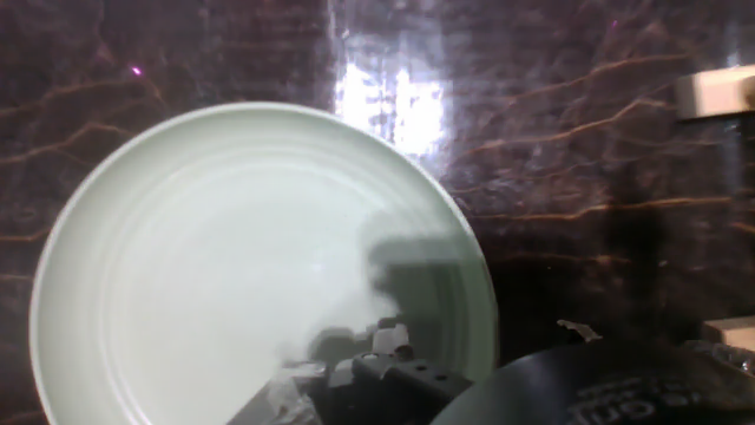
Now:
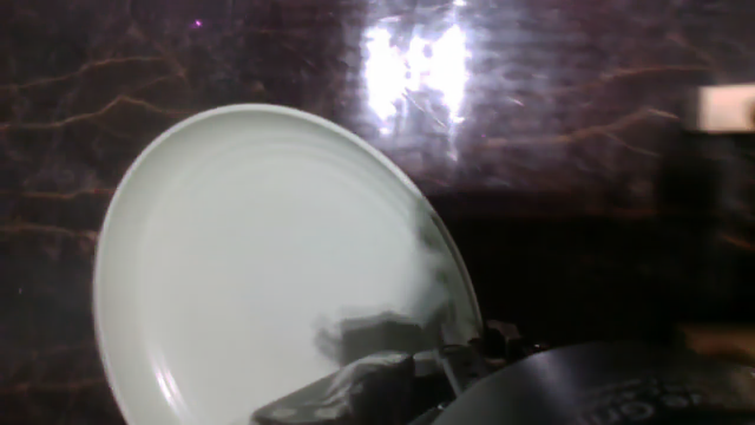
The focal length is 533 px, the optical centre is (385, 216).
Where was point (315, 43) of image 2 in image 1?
[299, 54]
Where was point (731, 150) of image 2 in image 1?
[721, 135]
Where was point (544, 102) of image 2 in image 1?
[538, 99]
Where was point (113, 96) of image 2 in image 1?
[82, 123]
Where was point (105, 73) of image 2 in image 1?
[72, 100]
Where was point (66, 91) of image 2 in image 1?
[29, 122]
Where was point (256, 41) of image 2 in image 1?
[237, 57]
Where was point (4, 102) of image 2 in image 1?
out of view
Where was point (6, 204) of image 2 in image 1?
out of view
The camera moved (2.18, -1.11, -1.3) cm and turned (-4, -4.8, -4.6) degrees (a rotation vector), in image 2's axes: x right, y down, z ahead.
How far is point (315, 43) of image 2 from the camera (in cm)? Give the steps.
Same point in image 1: (299, 54)
Lens distortion: small
Corrected for the turn = (299, 54) rotated by (4, 4.8, 4.6) degrees = (358, 9)
Shift in x = 358 - 315 = 43 px
Pixels from centre = 358 - 385 = -27 px
Depth = (focal length * move right - pixels from centre * move ahead) / shift = (533 * 2.18 - (-27) * (-1.3)) / 43 = (1161.94 - 35.1) / 43 = 1126.84 / 43 = 26.2 cm
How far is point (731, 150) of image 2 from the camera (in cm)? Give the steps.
Same point in image 1: (721, 135)
Lens distortion: small
Corrected for the turn = (721, 135) rotated by (4, 4.8, 4.6) degrees = (799, 122)
Shift in x = 799 - 731 = 68 px
Pixels from centre = 799 - 385 = 414 px
Depth = (focal length * move right - pixels from centre * move ahead) / shift = (533 * 2.18 - 414 * (-1.3)) / 68 = (1161.94 - (-538.2)) / 68 = 1700.14 / 68 = 25.0 cm
